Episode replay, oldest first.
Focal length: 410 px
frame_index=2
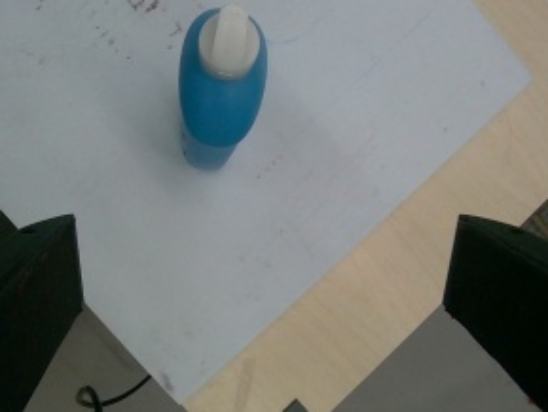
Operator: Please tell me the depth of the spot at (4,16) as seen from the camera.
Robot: 36.7 centimeters
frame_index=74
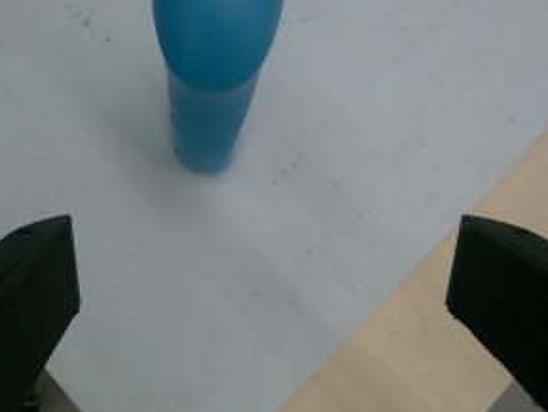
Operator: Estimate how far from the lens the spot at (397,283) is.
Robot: 31.6 centimeters
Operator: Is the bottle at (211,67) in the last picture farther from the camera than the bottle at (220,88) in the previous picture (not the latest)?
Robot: No
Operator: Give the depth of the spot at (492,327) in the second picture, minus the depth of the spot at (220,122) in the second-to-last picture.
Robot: -15.7 centimeters
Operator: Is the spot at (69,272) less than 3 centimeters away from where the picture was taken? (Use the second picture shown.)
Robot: No
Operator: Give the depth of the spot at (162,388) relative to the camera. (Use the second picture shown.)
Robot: 27.3 centimeters
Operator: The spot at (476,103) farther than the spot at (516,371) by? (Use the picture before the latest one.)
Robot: 37.7 centimeters
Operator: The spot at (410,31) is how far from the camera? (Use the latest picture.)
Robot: 36.1 centimeters
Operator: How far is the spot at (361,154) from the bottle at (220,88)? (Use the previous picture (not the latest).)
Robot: 23.5 centimeters
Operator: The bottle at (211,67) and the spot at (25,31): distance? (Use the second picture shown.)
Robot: 23.5 centimeters
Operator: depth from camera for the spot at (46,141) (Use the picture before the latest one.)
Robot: 37.2 centimeters
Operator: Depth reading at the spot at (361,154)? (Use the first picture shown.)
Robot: 43.4 centimeters
